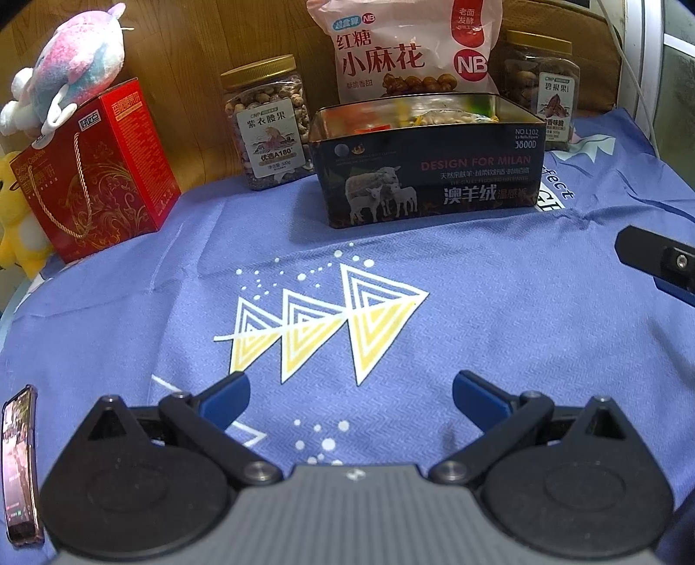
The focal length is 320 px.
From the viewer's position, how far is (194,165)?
0.418m

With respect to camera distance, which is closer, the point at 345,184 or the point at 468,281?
the point at 468,281

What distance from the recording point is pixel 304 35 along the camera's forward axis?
314 mm

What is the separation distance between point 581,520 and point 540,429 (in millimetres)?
38

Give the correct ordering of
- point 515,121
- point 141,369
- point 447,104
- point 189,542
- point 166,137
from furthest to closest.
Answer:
1. point 166,137
2. point 447,104
3. point 515,121
4. point 141,369
5. point 189,542

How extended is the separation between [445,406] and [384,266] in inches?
4.49

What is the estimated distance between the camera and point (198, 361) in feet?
0.654

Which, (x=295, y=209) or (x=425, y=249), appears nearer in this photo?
(x=425, y=249)

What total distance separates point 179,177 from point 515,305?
0.470 m

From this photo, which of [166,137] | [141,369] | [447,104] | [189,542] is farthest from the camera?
[166,137]

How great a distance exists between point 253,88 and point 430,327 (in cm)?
31.1

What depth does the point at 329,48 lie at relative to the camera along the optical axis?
32.9 centimetres

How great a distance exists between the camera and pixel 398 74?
12.07 inches

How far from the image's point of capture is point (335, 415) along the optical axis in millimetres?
168

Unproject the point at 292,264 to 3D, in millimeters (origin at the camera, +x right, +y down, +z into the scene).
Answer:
(-50, -27, 251)

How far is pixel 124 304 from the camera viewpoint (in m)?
0.253

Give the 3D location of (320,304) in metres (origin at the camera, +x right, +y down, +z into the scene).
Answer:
(-0.024, 0.004, 0.223)

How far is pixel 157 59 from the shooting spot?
0.945ft

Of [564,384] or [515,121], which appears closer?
[564,384]

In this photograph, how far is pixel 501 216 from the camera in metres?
0.267

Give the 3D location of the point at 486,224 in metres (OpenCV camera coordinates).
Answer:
(0.107, -0.060, 0.244)

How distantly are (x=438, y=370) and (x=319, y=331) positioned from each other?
0.260ft

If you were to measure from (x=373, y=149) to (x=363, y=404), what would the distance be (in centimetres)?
18.4
